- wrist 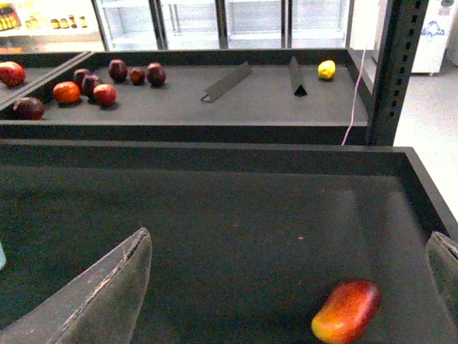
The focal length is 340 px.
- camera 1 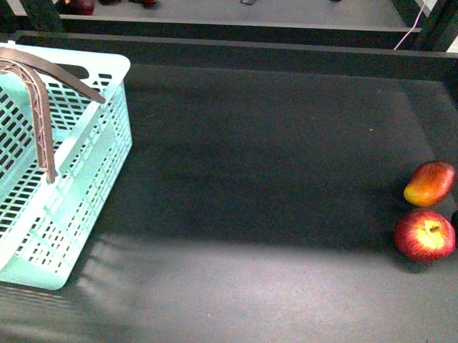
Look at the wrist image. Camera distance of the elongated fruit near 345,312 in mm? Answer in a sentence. From where the picture was taken, the elongated fruit near 345,312 is about 457 millimetres away.
